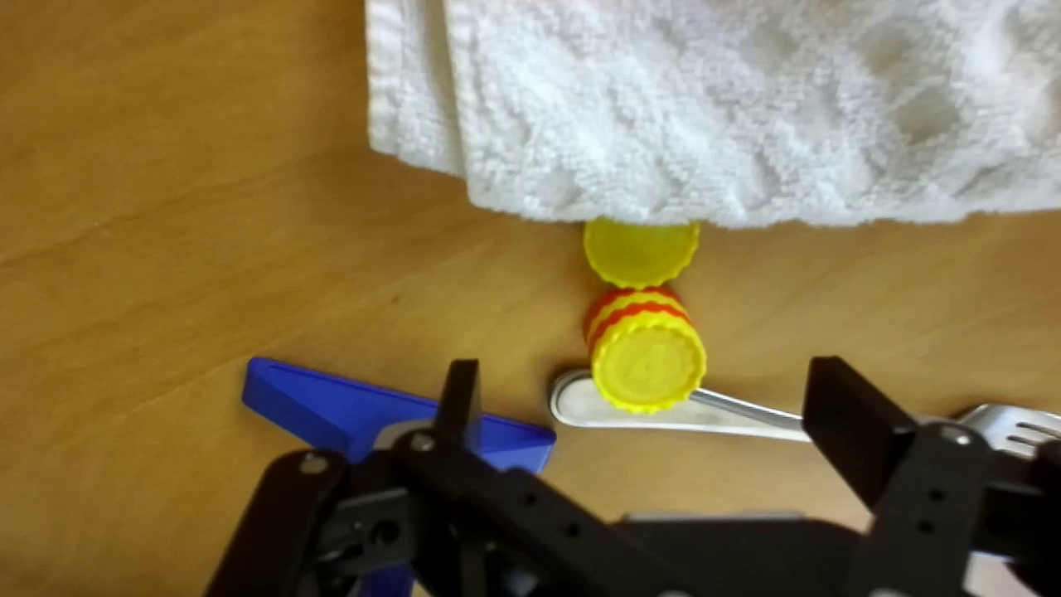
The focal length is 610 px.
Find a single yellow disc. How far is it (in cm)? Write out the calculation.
Location: (641, 248)
Edge pixels: (584, 251), (692, 257)
Size in the image = sqrt((692 - 584)**2 + (257 - 251)**2) = 108 px
Actual size ~ 3.0 cm
Depth = focal length * actual size / size in the image = 610 * 3.0 / 108 = 16.9 cm
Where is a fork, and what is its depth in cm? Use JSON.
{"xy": [1006, 424], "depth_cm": 21.6}
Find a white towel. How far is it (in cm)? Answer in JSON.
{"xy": [713, 108], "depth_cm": 13.6}
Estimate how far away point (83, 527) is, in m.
0.23
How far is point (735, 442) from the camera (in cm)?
22.1
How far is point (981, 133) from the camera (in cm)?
13.4
